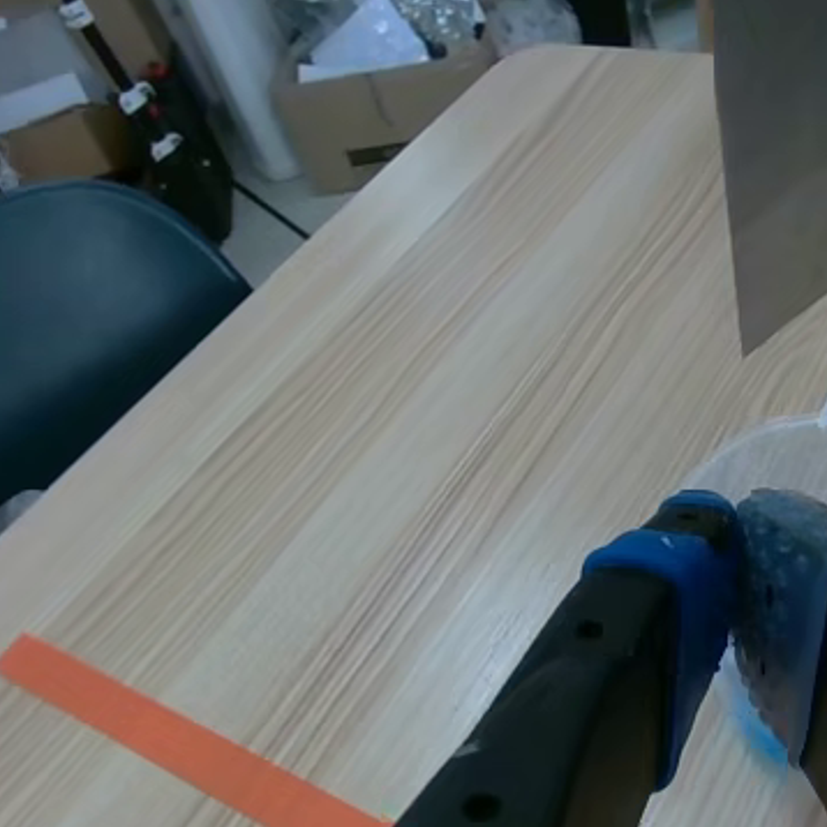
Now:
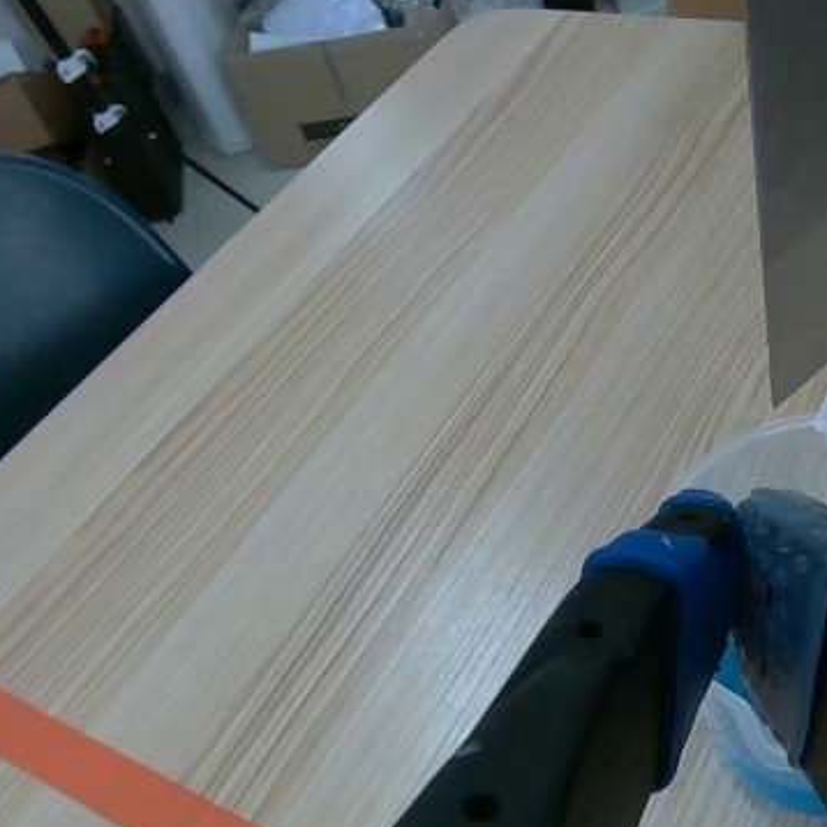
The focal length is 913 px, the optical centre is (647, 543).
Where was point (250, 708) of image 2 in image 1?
[306, 680]
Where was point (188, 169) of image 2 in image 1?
[238, 194]
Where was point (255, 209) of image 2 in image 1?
[304, 232]
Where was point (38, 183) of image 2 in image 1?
[117, 207]
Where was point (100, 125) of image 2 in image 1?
[157, 153]
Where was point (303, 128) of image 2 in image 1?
[350, 154]
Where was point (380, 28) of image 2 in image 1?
[423, 60]
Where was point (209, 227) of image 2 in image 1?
[257, 249]
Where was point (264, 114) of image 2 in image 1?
[311, 141]
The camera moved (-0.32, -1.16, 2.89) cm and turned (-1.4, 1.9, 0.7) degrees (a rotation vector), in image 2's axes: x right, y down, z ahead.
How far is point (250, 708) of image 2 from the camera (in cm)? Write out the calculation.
In image 1: (306, 680)
Lens distortion: small
With the camera's turn undone = (306, 680) rotated by (1.4, -1.9, -0.7) degrees = (274, 663)
Parallax in y = 663 - 708 = -45 px
Pixels from centre = 663 - 543 = 120 px
Depth = (focal length * move down - pixels from centre * move ahead) / parallax = (913 * (-1.16) - 120 * 2.89) / (-45) = (-1059.08 - 346.8) / (-45) = -1405.88 / (-45) = 31.2 cm
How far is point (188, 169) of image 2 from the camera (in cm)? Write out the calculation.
In image 1: (238, 194)
Lens distortion: small
With the camera's turn undone = (238, 194) rotated by (1.4, -1.9, -0.7) degrees = (192, 168)
Parallax in x = 192 - 188 = 4 px, too small to triangulate
Depth: about 190.4 cm
